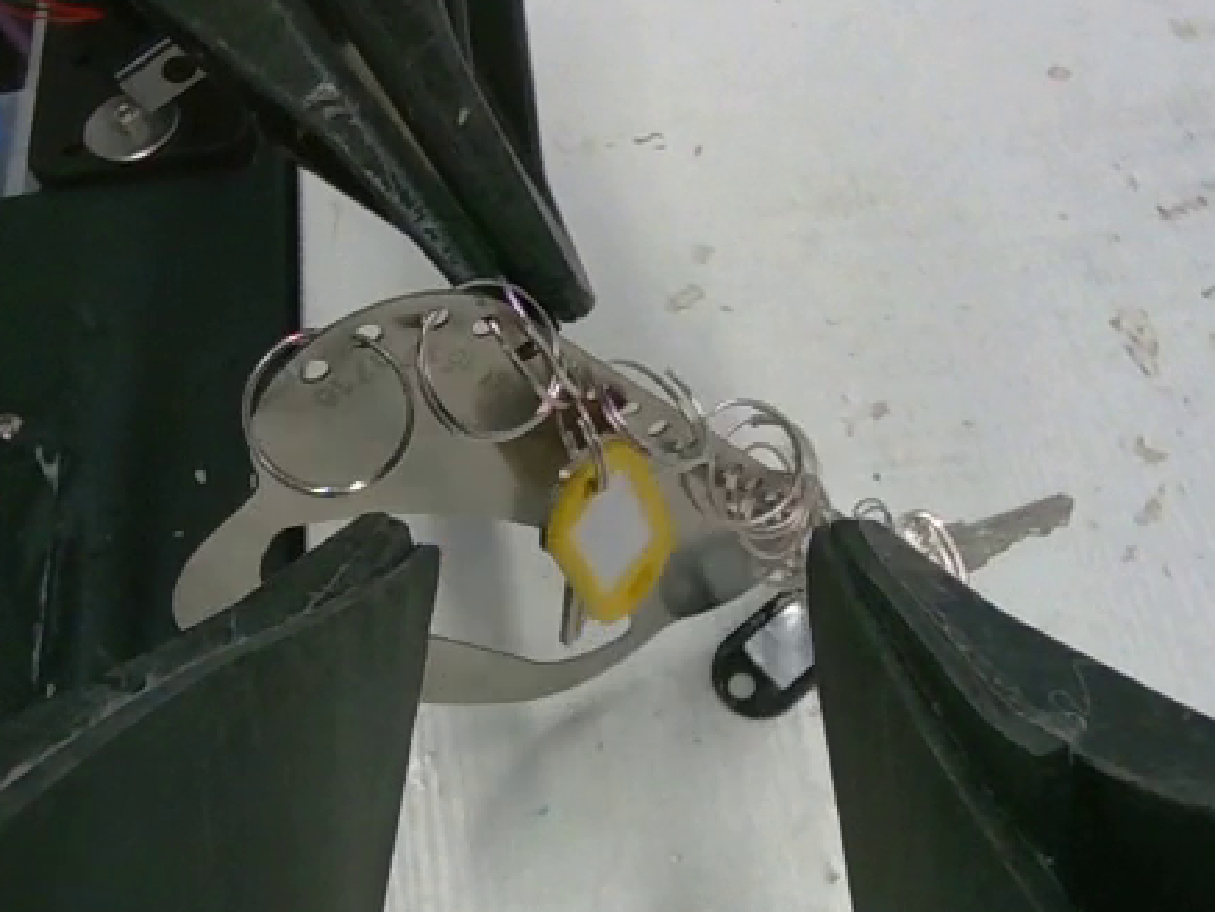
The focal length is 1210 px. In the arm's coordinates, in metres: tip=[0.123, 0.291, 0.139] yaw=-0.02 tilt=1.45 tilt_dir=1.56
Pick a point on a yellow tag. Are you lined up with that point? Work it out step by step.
Yellow tag: pixel (610, 524)
Going straight down, the gripper lands at: (666, 820)
Gap right in the picture ~ -0.004 m
Gap up in the picture ~ 0.019 m
Picture right, in the arm's axes = (cos(yaw), sin(yaw)) = (cos(-0.02), sin(-0.02)) = (1.000, -0.020)
Picture up, in the arm's axes = (-sin(yaw), cos(yaw)) = (0.020, 1.000)
Move = gap right * picture right + gap up * picture up = -0.004 * (1.000, -0.020) + 0.019 * (0.020, 1.000) = (-0.004, 0.019) m
Goal = tip + move = (0.123, 0.291) + (-0.004, 0.019) = (0.119, 0.310) m
Distance to move = sqrt((-0.004)**2 + 0.019**2) = 0.019 m
Lined up (within 0.02 m)? 0.019 < 0.02, so yes
